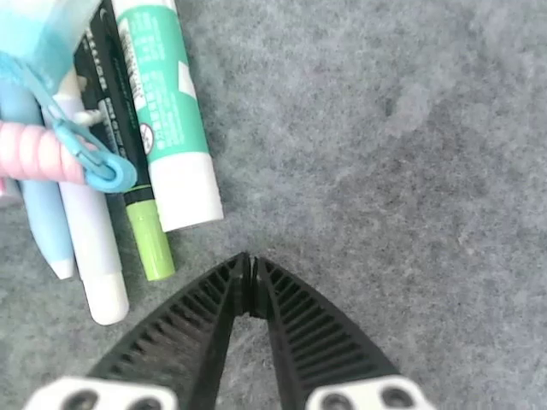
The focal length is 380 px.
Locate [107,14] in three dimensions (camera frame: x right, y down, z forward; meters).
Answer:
(-0.057, -0.063, 0.127)

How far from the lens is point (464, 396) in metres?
0.142

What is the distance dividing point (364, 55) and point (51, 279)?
0.137 metres

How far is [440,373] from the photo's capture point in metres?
0.141

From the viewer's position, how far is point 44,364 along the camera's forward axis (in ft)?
0.416

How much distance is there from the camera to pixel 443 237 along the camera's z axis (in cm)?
14.4

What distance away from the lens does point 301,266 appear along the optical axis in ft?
0.453

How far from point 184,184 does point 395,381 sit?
77 millimetres

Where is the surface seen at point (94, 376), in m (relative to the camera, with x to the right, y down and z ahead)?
(-0.038, 0.035, 0.078)

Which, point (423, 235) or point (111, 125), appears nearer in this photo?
point (111, 125)

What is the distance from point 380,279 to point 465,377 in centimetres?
4.8

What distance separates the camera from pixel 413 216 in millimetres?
144

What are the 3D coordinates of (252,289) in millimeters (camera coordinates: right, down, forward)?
(-9, 27, 124)

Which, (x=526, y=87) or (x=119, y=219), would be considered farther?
(x=526, y=87)

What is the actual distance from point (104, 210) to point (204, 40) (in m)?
0.070

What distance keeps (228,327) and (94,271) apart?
0.152 feet

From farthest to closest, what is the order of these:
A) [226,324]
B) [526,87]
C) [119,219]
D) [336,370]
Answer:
[526,87] → [119,219] → [226,324] → [336,370]

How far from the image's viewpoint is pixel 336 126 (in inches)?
5.64

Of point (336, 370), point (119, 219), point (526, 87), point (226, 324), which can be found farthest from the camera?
point (526, 87)

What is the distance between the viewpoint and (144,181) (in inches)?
4.85

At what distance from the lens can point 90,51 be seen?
0.124 metres

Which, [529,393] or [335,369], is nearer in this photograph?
[335,369]

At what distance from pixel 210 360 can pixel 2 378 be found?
85mm
